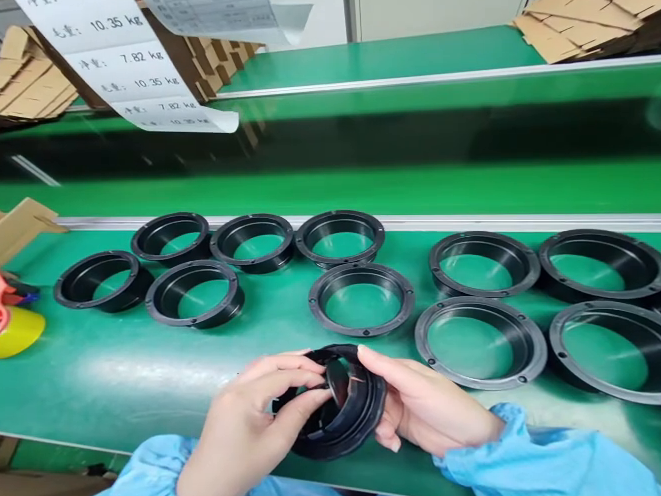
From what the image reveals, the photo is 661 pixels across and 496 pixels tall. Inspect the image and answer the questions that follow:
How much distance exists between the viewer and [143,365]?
0.40 m

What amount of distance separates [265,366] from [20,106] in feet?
4.67

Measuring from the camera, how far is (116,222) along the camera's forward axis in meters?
0.62

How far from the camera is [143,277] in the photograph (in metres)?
0.49

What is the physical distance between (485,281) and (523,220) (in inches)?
6.92

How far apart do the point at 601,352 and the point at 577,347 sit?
2.4 cm

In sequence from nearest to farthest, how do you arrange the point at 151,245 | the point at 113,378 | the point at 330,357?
the point at 330,357 < the point at 113,378 < the point at 151,245

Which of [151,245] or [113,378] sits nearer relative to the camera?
[113,378]

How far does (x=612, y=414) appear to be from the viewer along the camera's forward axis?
297mm

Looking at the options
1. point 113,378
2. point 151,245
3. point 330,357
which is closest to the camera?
point 330,357

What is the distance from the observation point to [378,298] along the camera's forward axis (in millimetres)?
418

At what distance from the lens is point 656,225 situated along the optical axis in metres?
0.44

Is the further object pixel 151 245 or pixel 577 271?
pixel 151 245

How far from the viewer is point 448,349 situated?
0.35 metres

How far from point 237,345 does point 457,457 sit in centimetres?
27.9

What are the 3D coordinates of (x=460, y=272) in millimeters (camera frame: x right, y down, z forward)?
(177, 44, 435)

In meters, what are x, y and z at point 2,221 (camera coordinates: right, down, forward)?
(-0.538, -0.057, 0.525)

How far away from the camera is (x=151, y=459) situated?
22.0 centimetres

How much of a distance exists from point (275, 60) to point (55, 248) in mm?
1222

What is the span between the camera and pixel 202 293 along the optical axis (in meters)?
0.46

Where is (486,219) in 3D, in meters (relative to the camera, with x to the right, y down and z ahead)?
(0.247, -0.058, 0.515)

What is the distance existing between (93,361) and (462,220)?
600 mm
